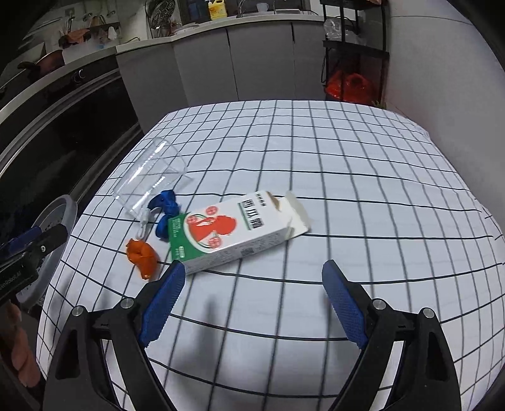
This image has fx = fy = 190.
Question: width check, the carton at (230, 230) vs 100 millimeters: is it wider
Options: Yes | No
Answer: No

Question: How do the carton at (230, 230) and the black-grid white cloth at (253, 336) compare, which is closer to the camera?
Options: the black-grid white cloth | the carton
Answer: the black-grid white cloth

